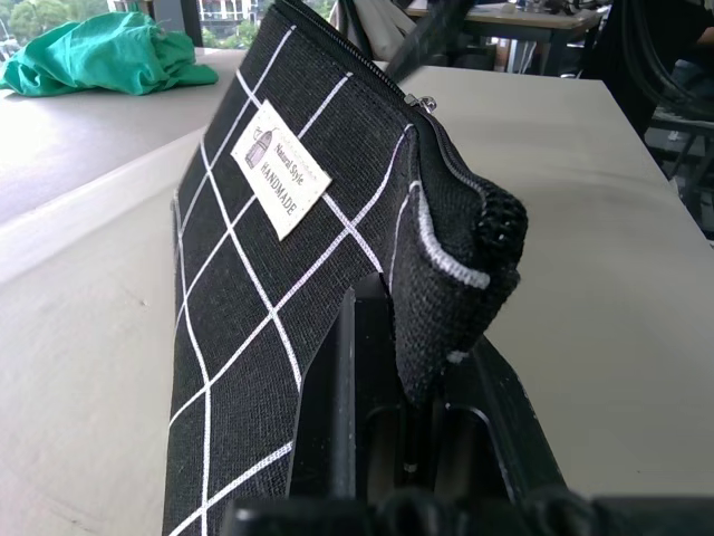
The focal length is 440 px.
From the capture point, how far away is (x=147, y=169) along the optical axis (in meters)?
0.29

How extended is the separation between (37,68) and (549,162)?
1.598 ft

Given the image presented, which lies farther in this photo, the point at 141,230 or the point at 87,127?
the point at 87,127

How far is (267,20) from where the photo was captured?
192mm

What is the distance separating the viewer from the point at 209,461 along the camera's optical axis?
11.8 centimetres

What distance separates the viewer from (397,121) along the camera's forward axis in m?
0.12

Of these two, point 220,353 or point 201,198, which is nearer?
point 220,353

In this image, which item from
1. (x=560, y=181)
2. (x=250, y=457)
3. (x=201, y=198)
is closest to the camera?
(x=250, y=457)

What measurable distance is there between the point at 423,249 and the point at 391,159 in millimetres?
59

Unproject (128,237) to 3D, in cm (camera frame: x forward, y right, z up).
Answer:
(21.6, -11.3, 1.6)

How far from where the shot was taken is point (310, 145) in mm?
149

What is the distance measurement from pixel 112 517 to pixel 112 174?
236mm

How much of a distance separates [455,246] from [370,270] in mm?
51

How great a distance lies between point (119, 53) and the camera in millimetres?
436

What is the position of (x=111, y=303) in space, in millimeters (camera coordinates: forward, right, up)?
(175, -99, -13)

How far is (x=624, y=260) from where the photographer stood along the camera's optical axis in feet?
0.74

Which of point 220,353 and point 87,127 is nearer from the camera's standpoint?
point 220,353

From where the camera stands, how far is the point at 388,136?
0.395 ft

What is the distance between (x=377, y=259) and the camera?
0.11 metres

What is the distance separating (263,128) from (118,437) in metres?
0.12

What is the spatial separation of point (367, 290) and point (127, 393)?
0.10 m

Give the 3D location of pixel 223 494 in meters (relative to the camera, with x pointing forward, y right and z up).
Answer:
(0.112, -0.034, -0.058)

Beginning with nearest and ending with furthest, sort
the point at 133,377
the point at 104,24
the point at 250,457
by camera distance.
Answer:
the point at 250,457
the point at 133,377
the point at 104,24
